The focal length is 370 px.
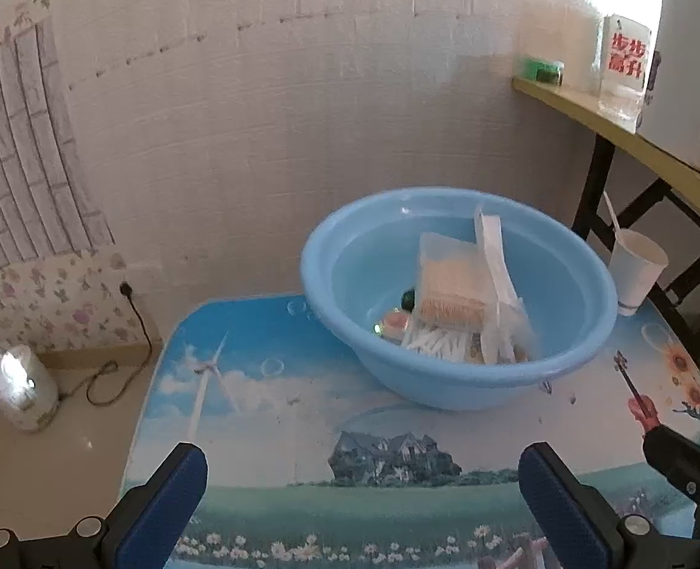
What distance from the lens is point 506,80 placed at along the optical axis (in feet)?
1.93

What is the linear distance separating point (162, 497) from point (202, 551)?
0.18m

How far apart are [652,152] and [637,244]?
11.7cm

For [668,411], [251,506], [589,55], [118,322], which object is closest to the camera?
[251,506]

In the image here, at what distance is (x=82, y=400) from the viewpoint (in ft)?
3.05

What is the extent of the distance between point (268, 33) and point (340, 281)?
504mm

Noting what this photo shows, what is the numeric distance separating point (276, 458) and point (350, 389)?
0.08 metres

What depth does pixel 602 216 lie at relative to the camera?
61.7cm

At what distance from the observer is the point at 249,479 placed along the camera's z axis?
23.8cm

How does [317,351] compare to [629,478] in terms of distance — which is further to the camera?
[317,351]

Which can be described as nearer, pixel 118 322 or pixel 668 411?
pixel 668 411

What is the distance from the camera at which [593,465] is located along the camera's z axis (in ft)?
0.72

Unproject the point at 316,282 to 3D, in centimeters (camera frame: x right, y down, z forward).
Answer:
(-2.3, -0.2, 26.0)

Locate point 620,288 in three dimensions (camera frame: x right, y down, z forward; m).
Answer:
(0.305, -0.007, 0.344)

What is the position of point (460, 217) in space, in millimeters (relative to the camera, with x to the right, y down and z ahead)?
(114, -73, 378)

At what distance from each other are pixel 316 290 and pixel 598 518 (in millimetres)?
215

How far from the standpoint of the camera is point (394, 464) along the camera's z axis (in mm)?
242

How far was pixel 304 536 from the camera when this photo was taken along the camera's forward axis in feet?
0.67

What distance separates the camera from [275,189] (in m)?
0.73

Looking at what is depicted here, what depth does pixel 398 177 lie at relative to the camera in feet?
2.37

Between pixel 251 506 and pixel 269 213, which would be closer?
pixel 251 506

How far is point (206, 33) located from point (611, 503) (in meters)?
0.82

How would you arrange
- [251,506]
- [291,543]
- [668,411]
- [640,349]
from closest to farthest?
1. [291,543]
2. [251,506]
3. [668,411]
4. [640,349]
